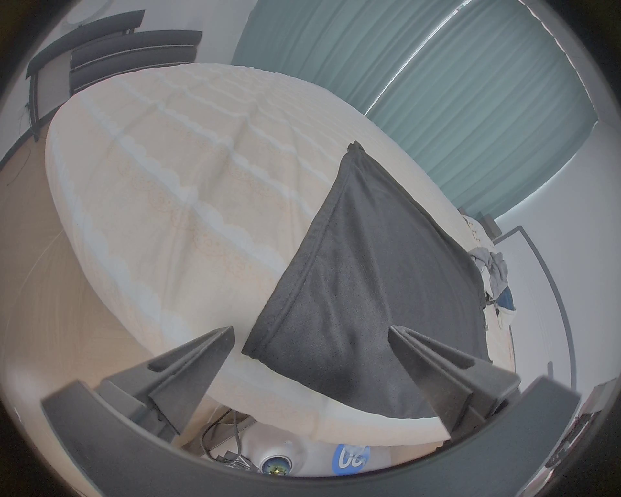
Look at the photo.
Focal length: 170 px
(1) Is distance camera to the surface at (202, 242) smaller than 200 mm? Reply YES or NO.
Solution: YES
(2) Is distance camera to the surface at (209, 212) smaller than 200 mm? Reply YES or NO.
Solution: YES
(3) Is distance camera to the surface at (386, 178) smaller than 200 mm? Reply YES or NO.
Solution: NO
